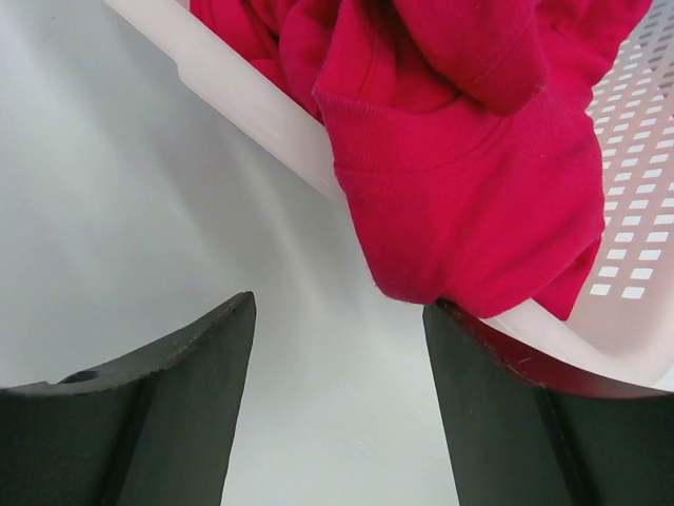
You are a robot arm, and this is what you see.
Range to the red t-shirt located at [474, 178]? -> 12.4 centimeters.
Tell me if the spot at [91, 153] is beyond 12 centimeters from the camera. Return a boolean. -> True
